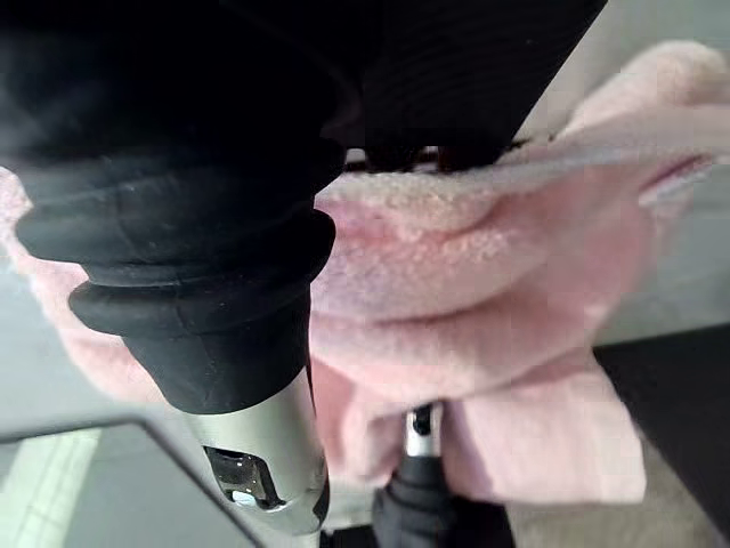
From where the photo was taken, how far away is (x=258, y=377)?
0.069 meters

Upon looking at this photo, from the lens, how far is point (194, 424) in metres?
0.075

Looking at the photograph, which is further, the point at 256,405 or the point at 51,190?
the point at 256,405

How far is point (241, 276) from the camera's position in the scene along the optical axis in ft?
0.186

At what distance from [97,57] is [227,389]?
55 millimetres

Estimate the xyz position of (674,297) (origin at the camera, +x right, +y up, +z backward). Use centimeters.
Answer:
(32.6, -0.9, -35.4)

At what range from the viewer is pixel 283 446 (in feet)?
0.283

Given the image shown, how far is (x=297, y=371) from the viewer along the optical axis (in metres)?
0.078

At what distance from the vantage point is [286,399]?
7.8cm

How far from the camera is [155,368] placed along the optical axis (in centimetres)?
6.5

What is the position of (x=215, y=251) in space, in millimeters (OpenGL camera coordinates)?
(-22, 6, -54)

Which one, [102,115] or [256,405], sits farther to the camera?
[256,405]

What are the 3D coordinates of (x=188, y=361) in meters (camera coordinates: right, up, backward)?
(-0.031, -0.013, -0.063)

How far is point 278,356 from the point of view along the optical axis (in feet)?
0.228

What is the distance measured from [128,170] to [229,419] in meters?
0.051

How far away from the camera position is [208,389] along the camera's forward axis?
67 mm

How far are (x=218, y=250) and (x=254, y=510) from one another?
0.272 feet

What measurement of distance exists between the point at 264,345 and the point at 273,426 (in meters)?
0.025

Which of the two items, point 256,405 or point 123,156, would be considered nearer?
point 123,156
